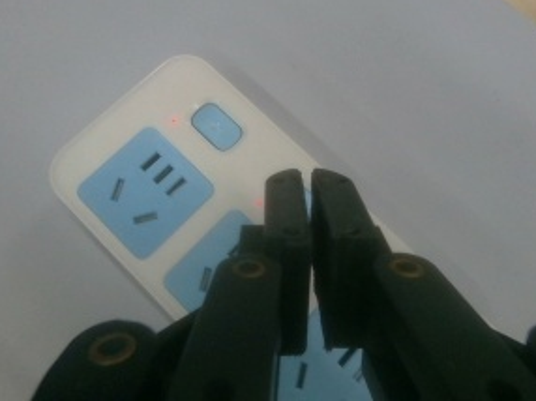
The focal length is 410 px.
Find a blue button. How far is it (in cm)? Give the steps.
Location: (218, 128)
Opposite edges: (199, 109), (234, 144)
Size in pixels = √((234 - 199)² + (144 - 109)²) = 49 px
Actual size ≈ 1.8 cm
Depth = focal length · actual size / size in pixels = 410 · 1.8 / 49 = 15.1 cm
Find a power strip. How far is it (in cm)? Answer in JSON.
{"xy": [163, 171], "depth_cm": 14.0}
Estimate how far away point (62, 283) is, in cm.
15.6
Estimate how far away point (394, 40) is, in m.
0.193
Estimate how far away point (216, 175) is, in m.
0.140
